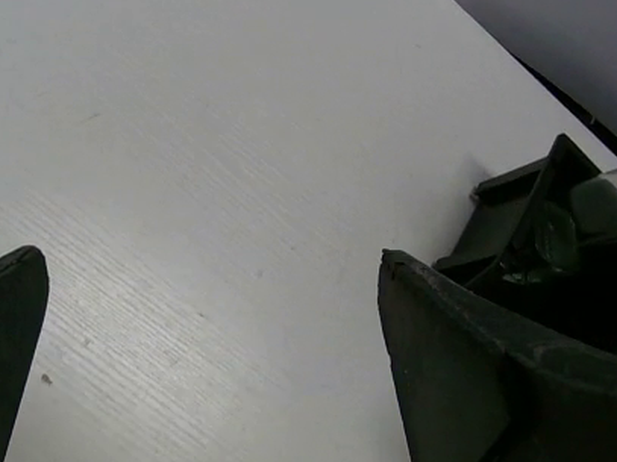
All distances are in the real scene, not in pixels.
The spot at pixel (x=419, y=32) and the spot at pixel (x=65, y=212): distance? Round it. About 36 centimeters apart.
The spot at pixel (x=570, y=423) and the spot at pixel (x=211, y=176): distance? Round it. About 36 centimeters apart.
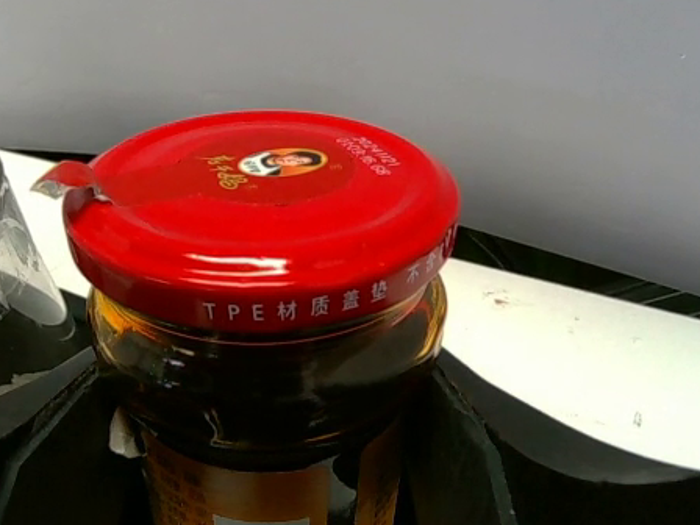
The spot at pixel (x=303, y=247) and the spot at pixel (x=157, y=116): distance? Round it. About 36 centimeters apart.
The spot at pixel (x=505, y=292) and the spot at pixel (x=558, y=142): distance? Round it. About 8 centimeters apart.
